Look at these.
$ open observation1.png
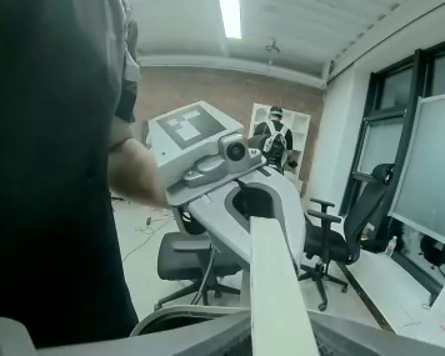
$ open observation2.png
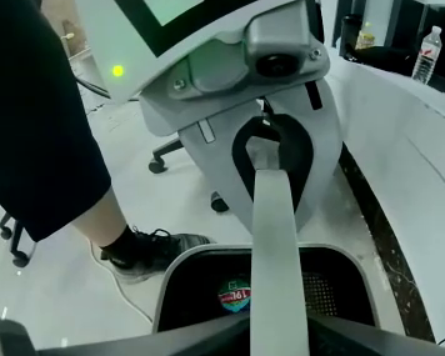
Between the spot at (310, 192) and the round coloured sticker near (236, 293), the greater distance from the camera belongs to the round coloured sticker near (236, 293).
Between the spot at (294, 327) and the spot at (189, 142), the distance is 10.8 cm.
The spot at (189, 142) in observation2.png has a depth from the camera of 11.1 cm.
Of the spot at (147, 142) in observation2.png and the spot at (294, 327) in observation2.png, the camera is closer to the spot at (294, 327) in observation2.png.
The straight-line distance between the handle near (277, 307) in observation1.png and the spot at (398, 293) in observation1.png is 154.8 cm.
